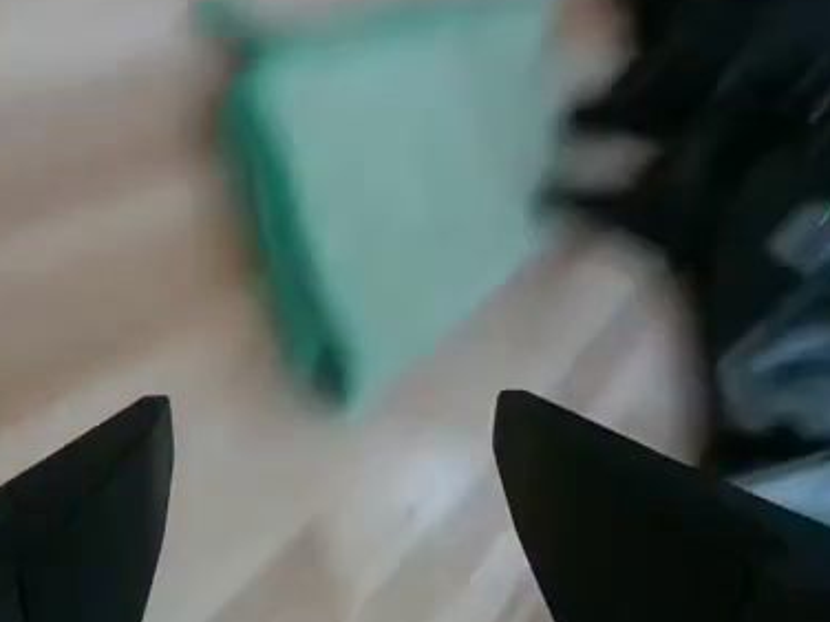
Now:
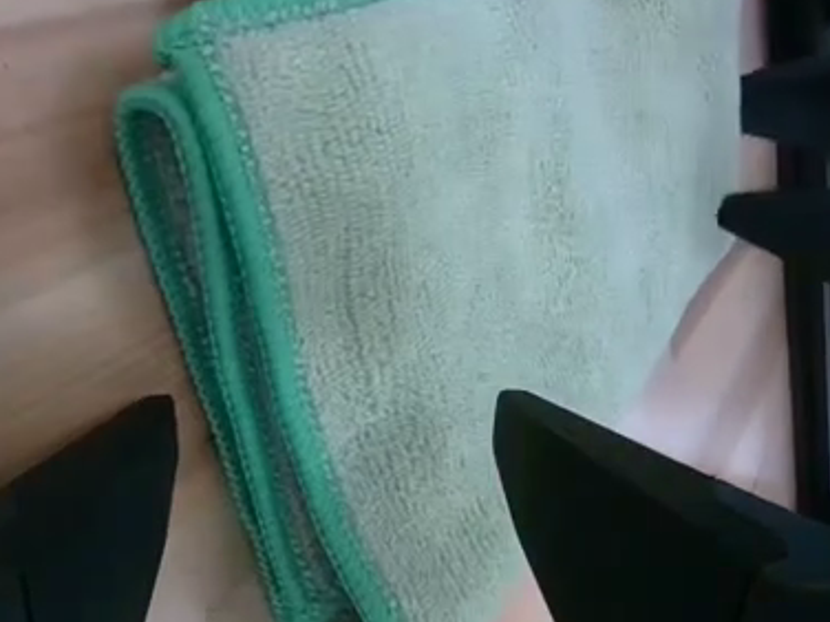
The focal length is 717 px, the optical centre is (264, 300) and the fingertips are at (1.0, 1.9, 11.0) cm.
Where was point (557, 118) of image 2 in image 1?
[439, 123]
